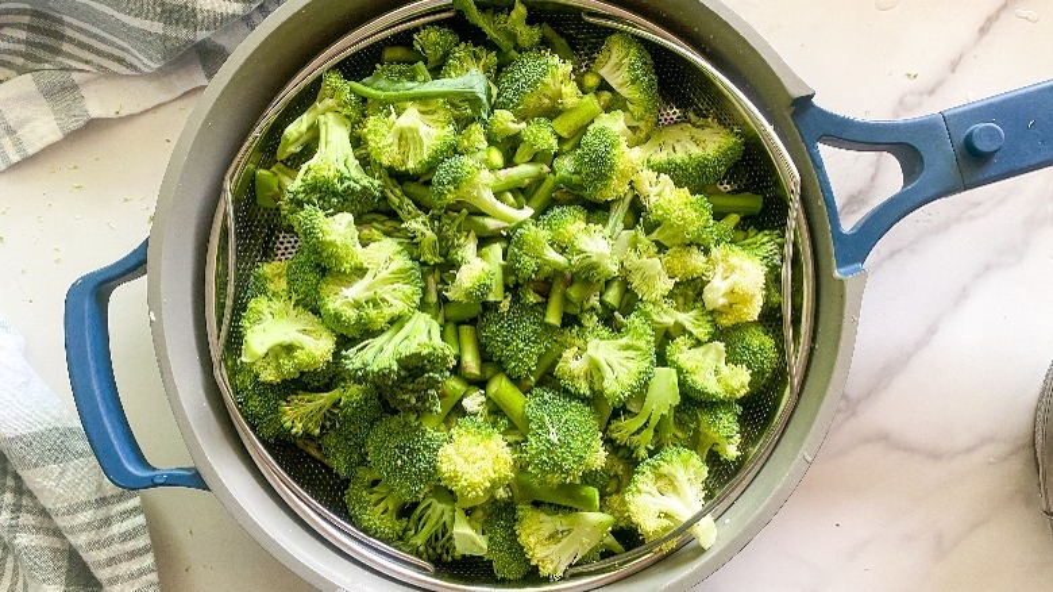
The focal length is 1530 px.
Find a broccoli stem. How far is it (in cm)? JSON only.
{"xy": [555, 494], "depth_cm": 59.8}
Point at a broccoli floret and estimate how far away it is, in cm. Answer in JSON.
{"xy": [482, 185], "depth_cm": 58.6}
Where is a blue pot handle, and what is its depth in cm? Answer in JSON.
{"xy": [103, 381], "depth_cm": 59.2}
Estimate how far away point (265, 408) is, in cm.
59.9
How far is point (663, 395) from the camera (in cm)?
59.3
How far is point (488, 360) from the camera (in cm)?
60.8
